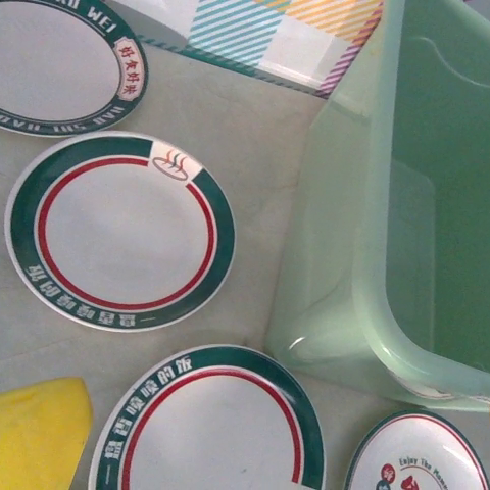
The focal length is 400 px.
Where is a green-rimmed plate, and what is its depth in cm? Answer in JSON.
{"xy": [119, 224], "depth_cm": 34.7}
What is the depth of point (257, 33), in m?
0.452
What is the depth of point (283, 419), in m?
0.342
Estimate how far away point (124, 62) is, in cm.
39.9
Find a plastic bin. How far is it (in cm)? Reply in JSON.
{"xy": [450, 262], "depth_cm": 48.4}
